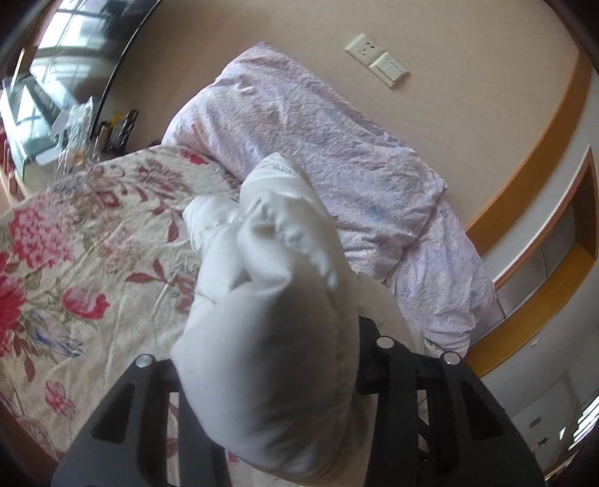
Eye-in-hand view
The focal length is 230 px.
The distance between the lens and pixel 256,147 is 425 mm.
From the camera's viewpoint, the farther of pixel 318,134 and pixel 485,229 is pixel 485,229.
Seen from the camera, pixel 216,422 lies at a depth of 49 mm.
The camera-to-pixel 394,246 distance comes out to 524 mm.
